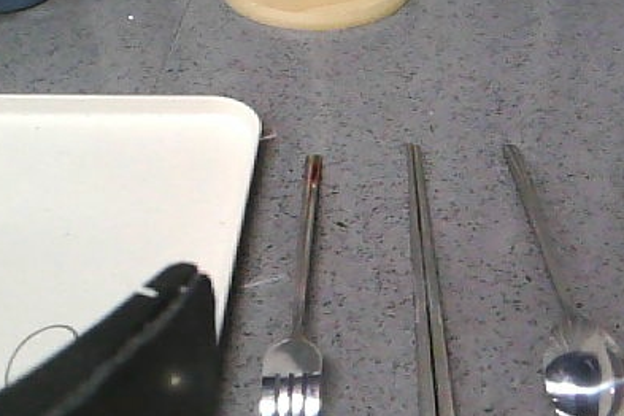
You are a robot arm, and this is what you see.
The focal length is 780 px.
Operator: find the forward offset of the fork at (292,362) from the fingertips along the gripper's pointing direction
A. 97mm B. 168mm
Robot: B.
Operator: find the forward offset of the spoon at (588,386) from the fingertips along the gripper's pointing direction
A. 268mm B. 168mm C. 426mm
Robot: B.
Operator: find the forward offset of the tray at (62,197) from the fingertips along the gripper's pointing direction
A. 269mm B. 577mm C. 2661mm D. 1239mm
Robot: A.
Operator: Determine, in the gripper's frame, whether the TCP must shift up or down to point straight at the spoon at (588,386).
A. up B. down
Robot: B.
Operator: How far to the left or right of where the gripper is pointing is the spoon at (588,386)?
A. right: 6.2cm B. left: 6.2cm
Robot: A.
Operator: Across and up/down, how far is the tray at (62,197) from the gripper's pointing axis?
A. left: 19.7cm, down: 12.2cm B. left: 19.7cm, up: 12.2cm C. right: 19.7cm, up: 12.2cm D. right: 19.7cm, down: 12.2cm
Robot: A.
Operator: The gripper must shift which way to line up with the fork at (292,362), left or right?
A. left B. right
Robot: A.
